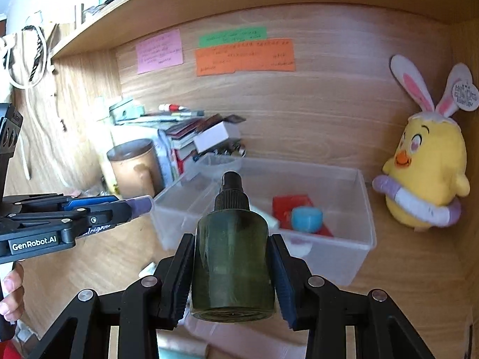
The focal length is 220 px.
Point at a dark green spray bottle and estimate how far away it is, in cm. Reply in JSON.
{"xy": [232, 260], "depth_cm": 9.1}
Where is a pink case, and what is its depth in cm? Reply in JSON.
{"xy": [252, 344], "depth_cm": 16.8}
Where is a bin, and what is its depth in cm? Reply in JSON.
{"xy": [361, 249], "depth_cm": 17.0}
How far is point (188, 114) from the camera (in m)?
0.425
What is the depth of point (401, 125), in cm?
29.8
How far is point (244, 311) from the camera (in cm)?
7.9
